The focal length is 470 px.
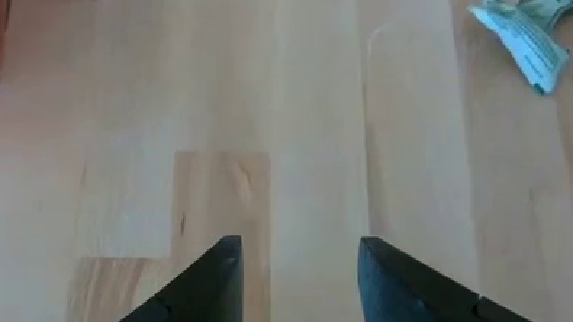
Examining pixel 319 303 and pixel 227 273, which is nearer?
pixel 227 273

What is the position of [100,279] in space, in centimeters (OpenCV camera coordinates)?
(-8.0, 5.1, 19.6)

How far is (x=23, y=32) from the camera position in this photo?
8.86 inches

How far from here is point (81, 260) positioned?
0.648ft

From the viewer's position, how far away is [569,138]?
0.726 ft

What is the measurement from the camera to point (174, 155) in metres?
0.212

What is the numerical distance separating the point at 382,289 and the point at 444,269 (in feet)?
0.410

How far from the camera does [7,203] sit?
0.665ft

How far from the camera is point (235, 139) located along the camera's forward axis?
21.5 centimetres

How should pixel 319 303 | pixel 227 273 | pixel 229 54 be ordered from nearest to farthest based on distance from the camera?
1. pixel 227 273
2. pixel 319 303
3. pixel 229 54

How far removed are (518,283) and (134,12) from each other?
8.52 inches

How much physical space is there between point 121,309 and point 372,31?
0.565ft

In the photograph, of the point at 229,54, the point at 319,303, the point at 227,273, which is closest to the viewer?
the point at 227,273

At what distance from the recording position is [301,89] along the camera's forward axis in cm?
22.3

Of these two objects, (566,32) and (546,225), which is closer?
(546,225)

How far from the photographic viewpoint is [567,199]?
0.701 ft

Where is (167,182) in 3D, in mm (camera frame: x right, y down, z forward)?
(-54, 9, 208)

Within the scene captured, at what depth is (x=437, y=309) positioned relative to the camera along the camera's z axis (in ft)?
0.233

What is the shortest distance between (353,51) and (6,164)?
17.0 cm

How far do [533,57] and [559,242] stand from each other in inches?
3.29

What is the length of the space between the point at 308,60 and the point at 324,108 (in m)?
0.025

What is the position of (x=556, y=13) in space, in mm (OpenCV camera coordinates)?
(124, -68, 225)
